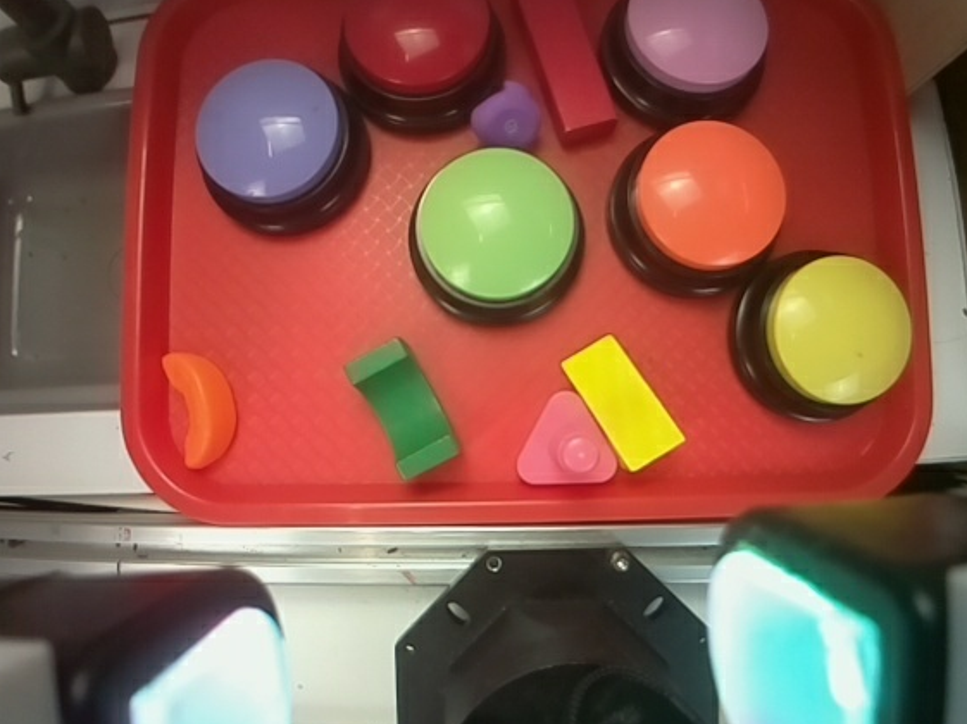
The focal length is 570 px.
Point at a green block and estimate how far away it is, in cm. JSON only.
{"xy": [404, 409], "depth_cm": 26.2}
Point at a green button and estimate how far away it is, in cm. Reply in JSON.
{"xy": [495, 226], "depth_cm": 25.4}
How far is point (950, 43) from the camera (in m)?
0.264
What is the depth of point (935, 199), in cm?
30.7
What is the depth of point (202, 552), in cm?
27.9
